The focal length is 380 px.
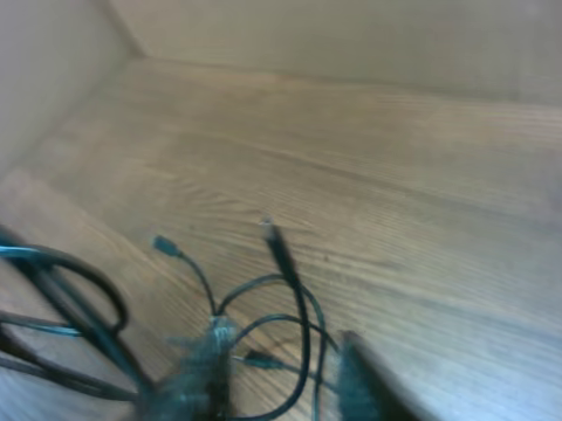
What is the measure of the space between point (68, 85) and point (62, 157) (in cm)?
21.3

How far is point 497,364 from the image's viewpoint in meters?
0.297

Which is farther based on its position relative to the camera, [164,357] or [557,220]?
[164,357]

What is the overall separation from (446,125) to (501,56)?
0.303 ft

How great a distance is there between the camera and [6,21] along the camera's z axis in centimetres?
76.3

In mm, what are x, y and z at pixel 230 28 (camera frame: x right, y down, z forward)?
(-88, -316, 657)

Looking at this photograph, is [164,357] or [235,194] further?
[235,194]

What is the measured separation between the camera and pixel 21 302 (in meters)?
0.562

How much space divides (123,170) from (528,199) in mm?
603

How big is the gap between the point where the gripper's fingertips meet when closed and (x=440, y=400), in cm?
26.5

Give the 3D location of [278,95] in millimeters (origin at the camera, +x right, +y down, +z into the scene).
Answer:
(-4, -190, 626)

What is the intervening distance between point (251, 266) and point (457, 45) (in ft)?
1.159

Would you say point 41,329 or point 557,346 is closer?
point 557,346

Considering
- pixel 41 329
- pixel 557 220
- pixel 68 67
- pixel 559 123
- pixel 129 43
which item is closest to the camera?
pixel 557 220

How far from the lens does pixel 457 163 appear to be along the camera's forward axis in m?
0.420

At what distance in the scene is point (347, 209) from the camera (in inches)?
17.26

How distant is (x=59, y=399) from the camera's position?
1.432ft

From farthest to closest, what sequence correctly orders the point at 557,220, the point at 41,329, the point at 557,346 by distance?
the point at 41,329 → the point at 557,220 → the point at 557,346

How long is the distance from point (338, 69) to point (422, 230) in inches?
12.20

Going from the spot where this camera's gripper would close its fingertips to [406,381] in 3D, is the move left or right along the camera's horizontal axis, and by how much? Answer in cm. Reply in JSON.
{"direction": "right", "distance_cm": 10.3}

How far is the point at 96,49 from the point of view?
90.2 cm

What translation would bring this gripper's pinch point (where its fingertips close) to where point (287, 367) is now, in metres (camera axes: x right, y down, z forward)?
(0.004, 0.115, 0.264)

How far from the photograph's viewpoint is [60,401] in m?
0.435

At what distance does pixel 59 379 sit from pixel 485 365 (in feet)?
1.508

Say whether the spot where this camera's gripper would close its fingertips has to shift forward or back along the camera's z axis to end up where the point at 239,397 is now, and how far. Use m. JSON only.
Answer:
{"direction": "back", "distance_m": 0.034}

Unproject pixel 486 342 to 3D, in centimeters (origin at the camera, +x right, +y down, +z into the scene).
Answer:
(17.0, 10.9, 30.9)

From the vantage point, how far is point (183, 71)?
0.806 meters
